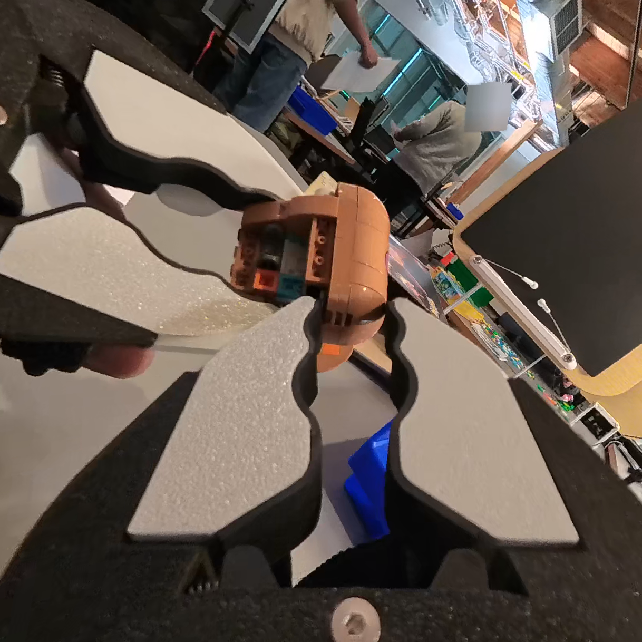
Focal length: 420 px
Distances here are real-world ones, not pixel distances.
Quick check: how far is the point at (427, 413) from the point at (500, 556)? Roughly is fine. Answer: around 1 in
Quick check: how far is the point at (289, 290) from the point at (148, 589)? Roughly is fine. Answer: around 4 in
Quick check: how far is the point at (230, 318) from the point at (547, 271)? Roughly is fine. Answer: around 23 in
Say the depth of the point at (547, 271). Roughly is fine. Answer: around 23 in
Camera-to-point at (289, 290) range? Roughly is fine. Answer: around 6 in
